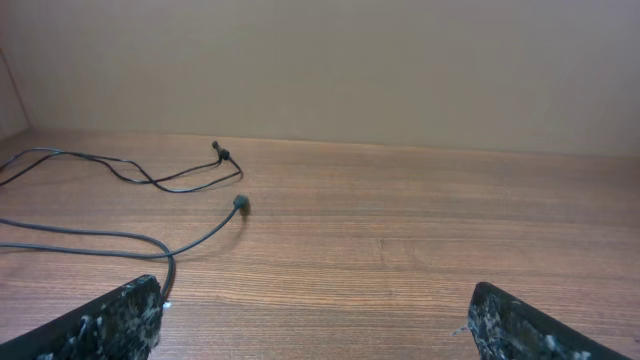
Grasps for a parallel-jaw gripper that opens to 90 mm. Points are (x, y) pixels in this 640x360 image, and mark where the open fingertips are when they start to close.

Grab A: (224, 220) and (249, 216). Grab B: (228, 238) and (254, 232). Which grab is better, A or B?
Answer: A

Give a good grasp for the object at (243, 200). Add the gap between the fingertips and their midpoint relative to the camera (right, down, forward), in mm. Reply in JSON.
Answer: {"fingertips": [[223, 215], [247, 221]], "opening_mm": 32, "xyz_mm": [-104, 46, 395]}

